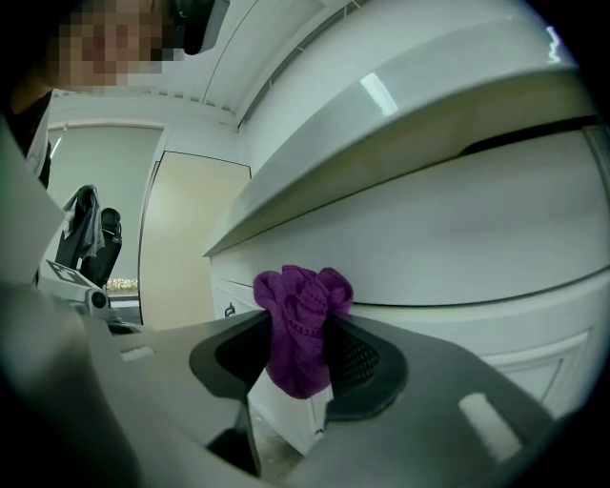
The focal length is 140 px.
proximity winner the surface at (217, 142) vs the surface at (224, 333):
The surface at (224, 333).
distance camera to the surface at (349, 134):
6cm.
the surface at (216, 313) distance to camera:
57cm.
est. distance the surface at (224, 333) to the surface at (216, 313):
69cm.
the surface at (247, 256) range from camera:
28cm.
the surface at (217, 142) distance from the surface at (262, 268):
215cm.
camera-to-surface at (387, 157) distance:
7cm.
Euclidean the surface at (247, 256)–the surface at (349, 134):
27cm.
